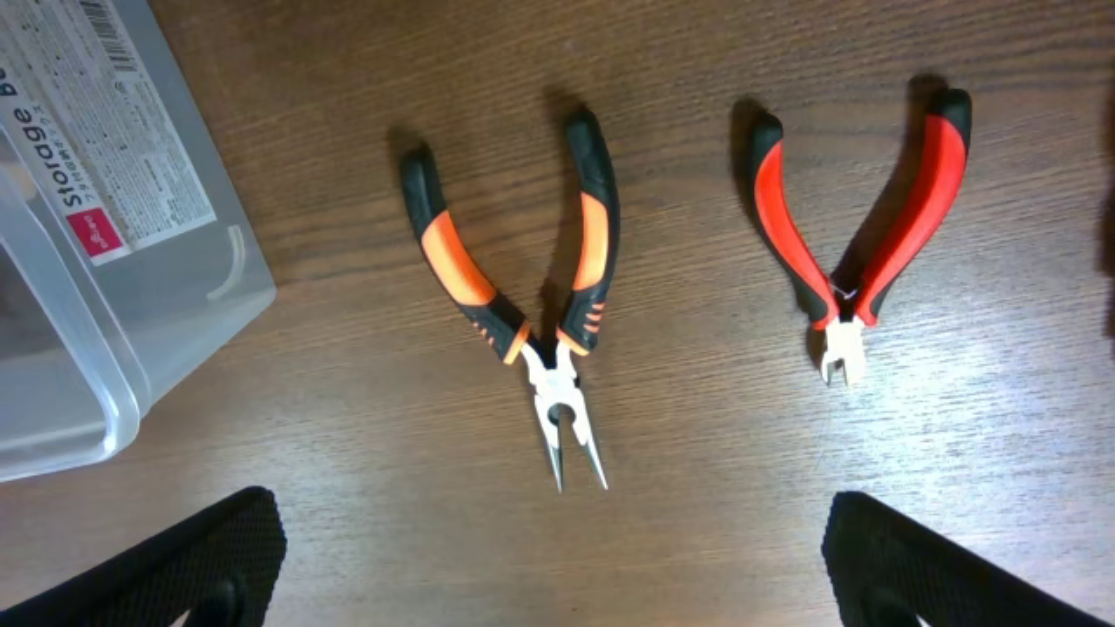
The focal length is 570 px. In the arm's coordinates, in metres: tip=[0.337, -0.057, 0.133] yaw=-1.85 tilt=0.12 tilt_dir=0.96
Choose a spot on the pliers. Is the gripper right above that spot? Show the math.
Pliers: at (500, 323)
Spot straight below the gripper: (592, 277)
Error right in the picture ≈ -0.035 m
Error up in the picture ≈ -0.022 m
Picture right, in the arm's axes = (cos(yaw), sin(yaw)) = (cos(-1.85), sin(-1.85)) = (-0.276, -0.961)
Picture up, in the arm's axes = (-sin(yaw), cos(yaw)) = (0.961, -0.276)
Move = error right × picture right + error up × picture up = -0.035 × (-0.276, -0.961) + (-0.022) × (0.961, -0.276) = (-0.011, 0.040) m
Goal = tip + move = (0.337, -0.057) + (-0.011, 0.040) = (0.326, -0.017) m
Distance to move = √((-0.011)² + 0.040²) = 0.041 m
Lined up (within 0.02 m)? 0.041 ≥ 0.02, so no
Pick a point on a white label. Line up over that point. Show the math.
White label: at (129, 201)
Spot straight below the gripper: (592, 277)
Error right in the picture ≈ -0.144 m
Error up in the picture ≈ 0.034 m
Picture right, in the arm's axes = (cos(yaw), sin(yaw)) = (cos(-1.85), sin(-1.85)) = (-0.276, -0.961)
Picture up, in the arm's axes = (-sin(yaw), cos(yaw)) = (0.961, -0.276)
Move = error right × picture right + error up × picture up = -0.144 × (-0.276, -0.961) + 0.034 × (0.961, -0.276) = (0.072, 0.129) m
Goal = tip + move = (0.337, -0.057) + (0.072, 0.129) = (0.409, 0.072) m
Distance to move = √(0.072² + 0.129²) = 0.148 m
Already lined up (within 0.02 m)? 0.148 ≥ 0.02, so no
